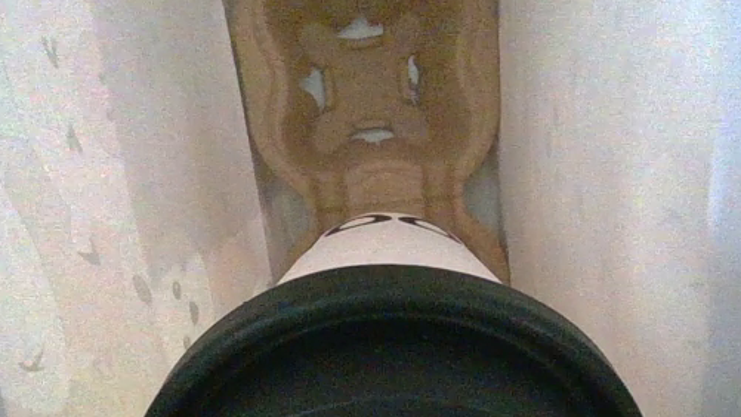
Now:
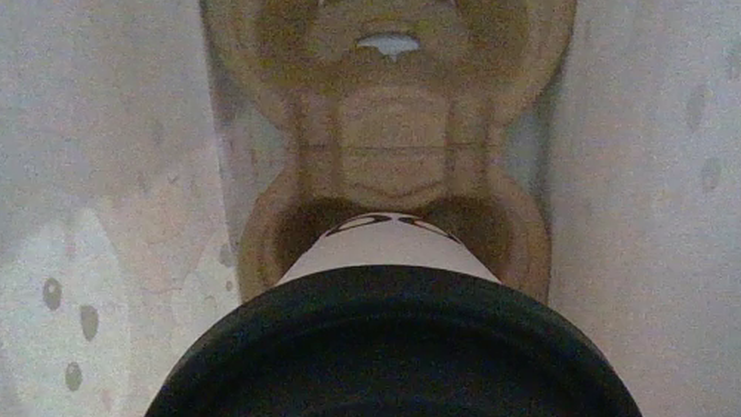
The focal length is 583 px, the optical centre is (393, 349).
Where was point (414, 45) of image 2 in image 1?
[391, 134]
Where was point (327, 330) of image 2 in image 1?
moved
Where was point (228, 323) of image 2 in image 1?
on the gripper
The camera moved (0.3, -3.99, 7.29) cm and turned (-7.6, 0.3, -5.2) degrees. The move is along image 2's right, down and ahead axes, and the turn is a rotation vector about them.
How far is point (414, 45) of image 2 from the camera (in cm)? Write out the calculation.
In image 1: (391, 134)
Lens distortion: small
Corrected for the turn = (391, 134) rotated by (7.6, -0.3, 5.2) degrees = (412, 42)
Shift in y = 42 - 45 = -3 px, too small to triangulate
Depth ≈ 21.1 cm
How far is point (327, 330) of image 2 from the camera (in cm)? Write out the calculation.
In image 1: it moved, so can't triangulate
Depth ≈ 8.2 cm
